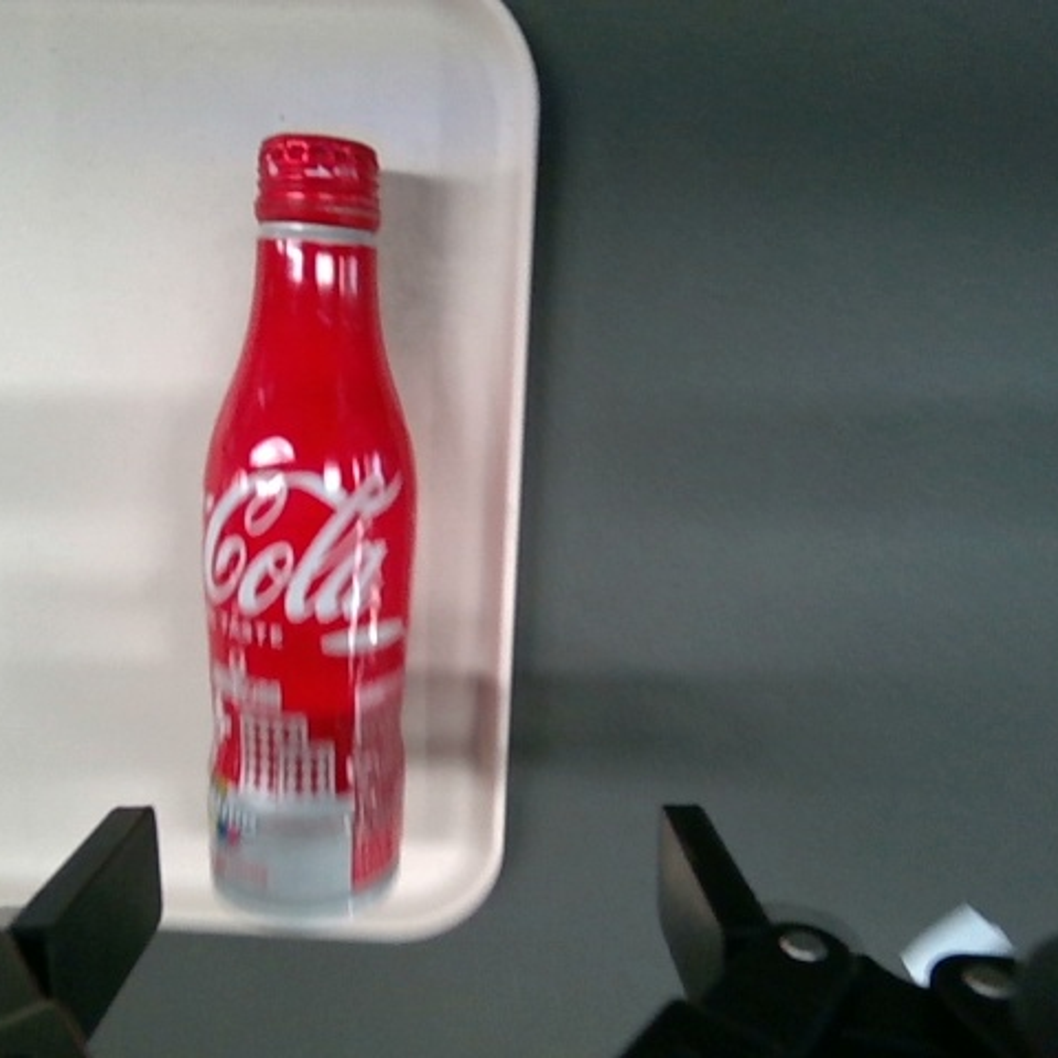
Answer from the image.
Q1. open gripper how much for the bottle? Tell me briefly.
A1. The true width of the bottle is 48 mm.

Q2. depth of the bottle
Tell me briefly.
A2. The bottle is at a depth of 181 mm.

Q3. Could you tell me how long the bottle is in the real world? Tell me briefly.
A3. A ruler laid along the bottle would read about 173 mm.

